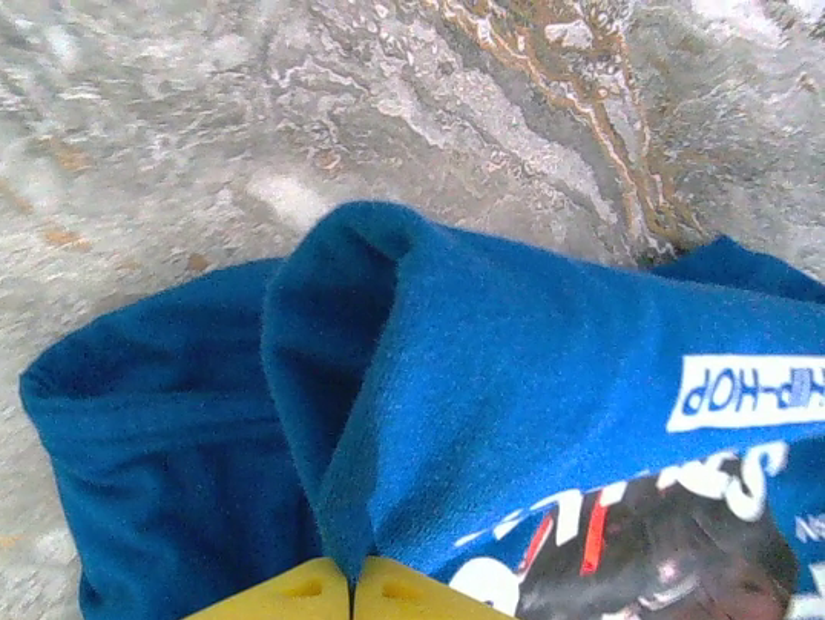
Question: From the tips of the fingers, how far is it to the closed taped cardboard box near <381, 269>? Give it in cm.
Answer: I can't see the closed taped cardboard box here.

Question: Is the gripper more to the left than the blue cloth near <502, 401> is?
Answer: yes

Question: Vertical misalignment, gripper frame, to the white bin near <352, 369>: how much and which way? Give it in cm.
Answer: The camera can't see the white bin from here.

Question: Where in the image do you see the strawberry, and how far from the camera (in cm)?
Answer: I can't spot any strawberry.

